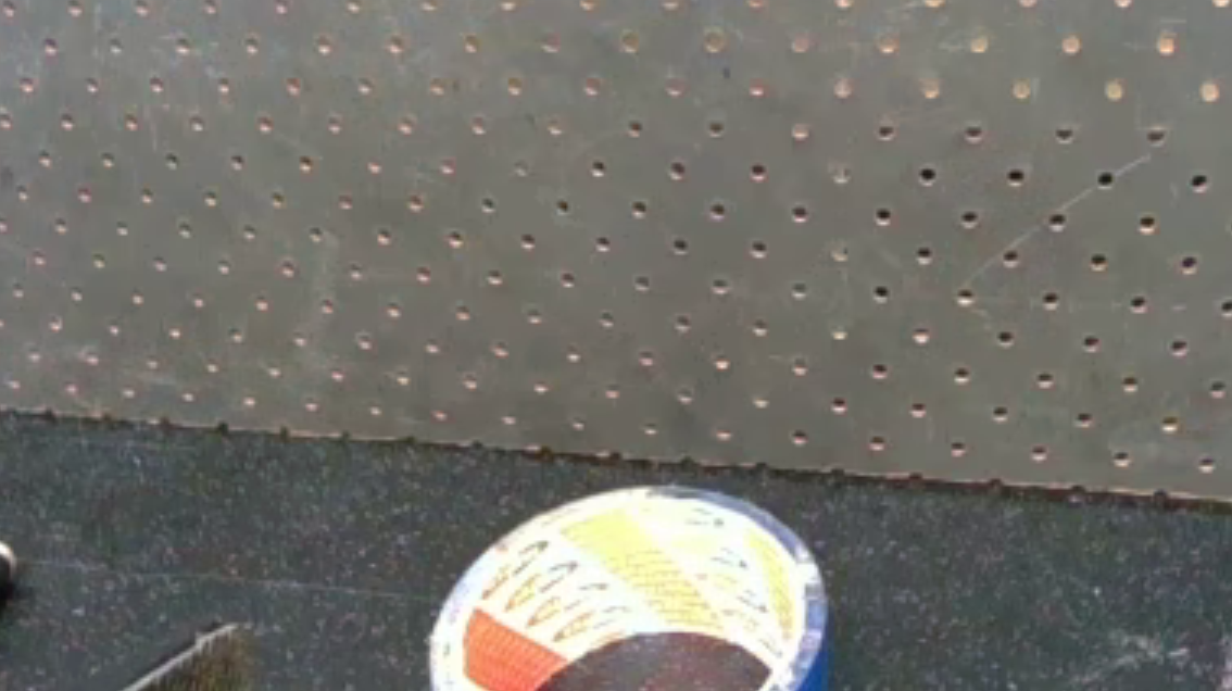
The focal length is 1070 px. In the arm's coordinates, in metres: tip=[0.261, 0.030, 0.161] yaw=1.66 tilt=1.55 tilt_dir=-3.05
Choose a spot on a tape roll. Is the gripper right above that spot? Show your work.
Tape roll: pixel (637, 686)
Where the gripper would land: below the picture
Error right in the picture: about -0.037 m
Error up in the picture: about 0.130 m
Picture right, in the arm's axes = (cos(yaw), sin(yaw)) = (cos(1.66), sin(1.66)) = (-0.089, 0.996)
Picture up, in the arm's axes = (-sin(yaw), cos(yaw)) = (-0.996, -0.089)
Move = error right * picture right + error up * picture up = -0.037 * (-0.089, 0.996) + 0.130 * (-0.996, -0.089) = (-0.126, -0.048) m
New position = tip + move = (0.261, 0.030) + (-0.126, -0.048) = (0.135, -0.018) m
Length of the move = sqrt((-0.126)^2 + (-0.048)^2) = 0.135 m
Lined up (within 0.02 m)? 0.135 >= 0.02, so no
